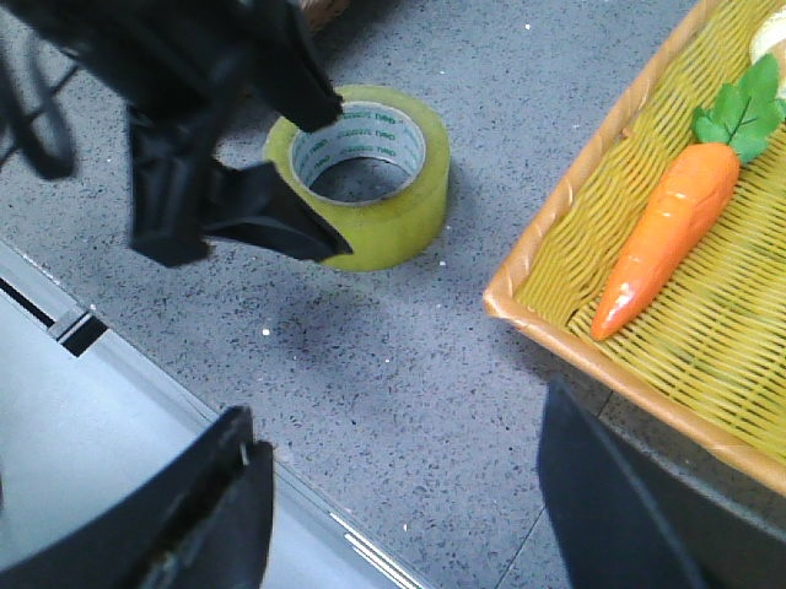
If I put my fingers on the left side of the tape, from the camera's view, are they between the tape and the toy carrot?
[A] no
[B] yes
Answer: [A] no
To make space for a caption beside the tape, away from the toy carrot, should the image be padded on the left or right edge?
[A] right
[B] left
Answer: [B] left
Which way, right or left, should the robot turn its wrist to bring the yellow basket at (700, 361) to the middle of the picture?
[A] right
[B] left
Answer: [A] right
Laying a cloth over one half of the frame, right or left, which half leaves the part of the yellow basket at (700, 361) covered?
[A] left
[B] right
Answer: [B] right
